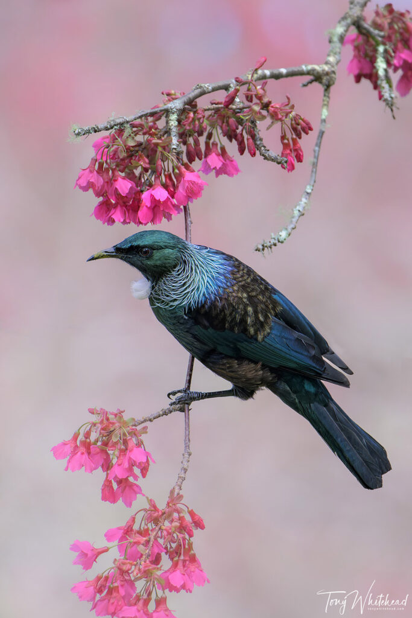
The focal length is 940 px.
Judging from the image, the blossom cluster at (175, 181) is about 165 mm long.
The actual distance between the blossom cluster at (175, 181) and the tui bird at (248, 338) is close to 163 mm.
